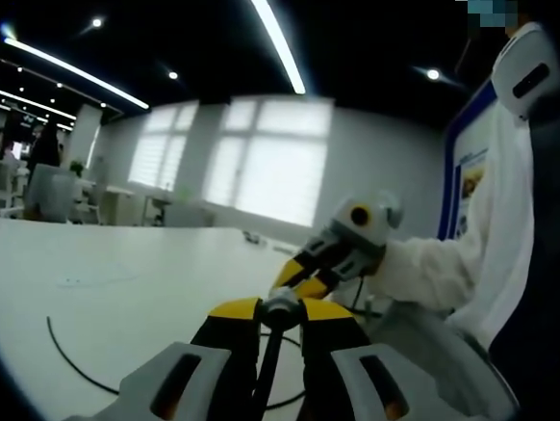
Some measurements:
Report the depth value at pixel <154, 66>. 2.194 meters
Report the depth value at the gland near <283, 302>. 0.100 meters
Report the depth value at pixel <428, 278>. 0.237 meters
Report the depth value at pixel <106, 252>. 0.553 meters
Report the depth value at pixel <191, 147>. 2.888 meters
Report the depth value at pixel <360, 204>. 0.231 meters
